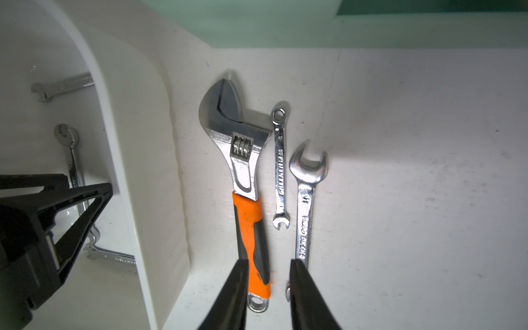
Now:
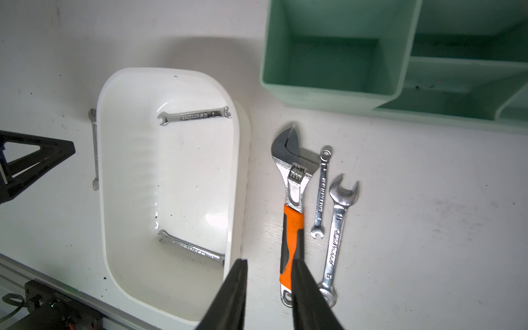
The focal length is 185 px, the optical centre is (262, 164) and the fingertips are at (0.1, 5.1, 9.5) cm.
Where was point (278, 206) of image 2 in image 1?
[227, 194]
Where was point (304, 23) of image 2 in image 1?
out of view
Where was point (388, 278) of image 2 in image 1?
[372, 263]
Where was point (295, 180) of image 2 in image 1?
[241, 157]
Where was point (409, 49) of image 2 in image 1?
out of view
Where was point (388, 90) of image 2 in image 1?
out of view
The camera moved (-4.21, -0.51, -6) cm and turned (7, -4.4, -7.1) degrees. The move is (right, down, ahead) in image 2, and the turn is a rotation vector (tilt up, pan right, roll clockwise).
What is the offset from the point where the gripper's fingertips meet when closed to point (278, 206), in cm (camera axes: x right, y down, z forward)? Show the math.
In image 1: (227, 194)
Lens distortion: small
Without the rotation = (227, 194) rotated by (-7, 4.4, 7.1) degrees = (236, 213)
Disparity in x = 236 - 278 = -42 px
Pixels from centre = 236 - 262 = -26 px
Depth = (focal length * move right - pixels from centre * move ahead) / disparity = (185 * (-4.21) - (-26) * (-6)) / (-42) = (-778.85 - 156) / (-42) = -934.85 / (-42) = 22.3 cm
Right of the camera ~ 1.9 cm
Down from the camera ~ 4.7 cm
Offset = (right, down, depth) - fingertips = (1.9, 4.7, 22.3) - (0.1, 5.1, 9.5) = (1.8, -0.4, 12.8) cm
Between the fingers? no
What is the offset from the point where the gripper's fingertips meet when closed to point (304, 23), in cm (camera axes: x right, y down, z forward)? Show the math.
In image 1: out of view, so can't triangulate
Depth by eye ~ 15.8 cm
Right of the camera ~ 3.5 cm
Down from the camera ~ -11.3 cm
Offset = (right, down, depth) - fingertips = (3.5, -11.3, 15.8) - (0.1, 5.1, 9.5) = (3.4, -16.4, 6.3) cm
Between the fingers? no
